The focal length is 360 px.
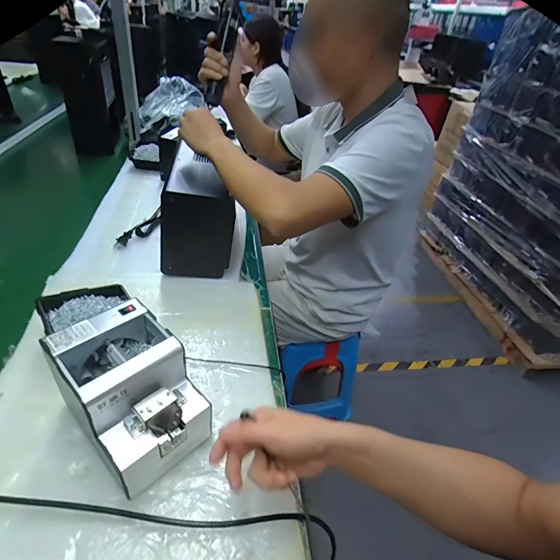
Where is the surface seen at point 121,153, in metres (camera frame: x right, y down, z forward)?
(-0.623, -0.498, 1.402)

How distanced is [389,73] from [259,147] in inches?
16.28

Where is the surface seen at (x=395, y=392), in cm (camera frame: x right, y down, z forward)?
(52.8, 51.4, 163.0)

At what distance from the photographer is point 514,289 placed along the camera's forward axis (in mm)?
1702

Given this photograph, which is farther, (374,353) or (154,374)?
(374,353)

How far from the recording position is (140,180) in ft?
3.866

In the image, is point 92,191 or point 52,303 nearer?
point 52,303

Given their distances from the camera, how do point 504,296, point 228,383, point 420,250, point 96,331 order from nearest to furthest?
point 96,331
point 228,383
point 504,296
point 420,250

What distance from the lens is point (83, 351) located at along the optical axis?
44.1 cm

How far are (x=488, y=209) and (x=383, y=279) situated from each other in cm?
133.1

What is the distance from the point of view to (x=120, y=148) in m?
1.394

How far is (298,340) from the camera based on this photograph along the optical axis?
1063mm

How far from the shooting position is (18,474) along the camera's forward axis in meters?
0.442

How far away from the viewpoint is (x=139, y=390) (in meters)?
0.449

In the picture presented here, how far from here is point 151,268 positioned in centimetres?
79.1

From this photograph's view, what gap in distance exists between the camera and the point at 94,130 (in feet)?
4.357

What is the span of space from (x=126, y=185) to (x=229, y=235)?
61.4 cm

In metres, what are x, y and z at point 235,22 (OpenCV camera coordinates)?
(-0.097, -0.566, 0.785)

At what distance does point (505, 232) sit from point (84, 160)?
1.905 meters

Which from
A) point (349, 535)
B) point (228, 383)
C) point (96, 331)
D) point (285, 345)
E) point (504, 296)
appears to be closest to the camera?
point (96, 331)

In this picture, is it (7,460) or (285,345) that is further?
(285,345)

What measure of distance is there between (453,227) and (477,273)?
36.7 cm

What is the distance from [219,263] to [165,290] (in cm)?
12.4
